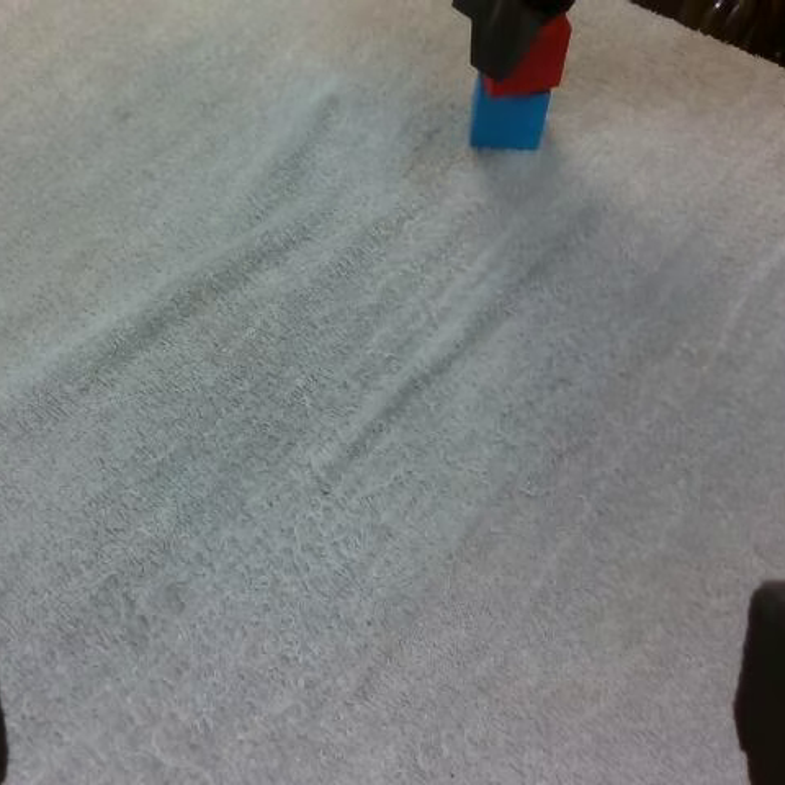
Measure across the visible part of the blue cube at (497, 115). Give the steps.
Physical span ~ 4.0 cm
Endpoints: (472, 111), (544, 125)
Apparent span = sqrt((544 - 472)**2 + (125 - 111)**2) = 73 px
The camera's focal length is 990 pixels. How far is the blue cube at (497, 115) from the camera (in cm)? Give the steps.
Depth = focal length * physical span / apparent span = 990 * 4.0 / 73 = 54.2 cm
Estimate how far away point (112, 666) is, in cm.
38.5
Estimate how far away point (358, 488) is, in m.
0.431
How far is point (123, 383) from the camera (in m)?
0.464
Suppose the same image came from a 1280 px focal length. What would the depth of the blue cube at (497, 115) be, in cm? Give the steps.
Depth = focal length * physical span / apparent span = 1280 * 4.0 / 73 = 70.1 cm
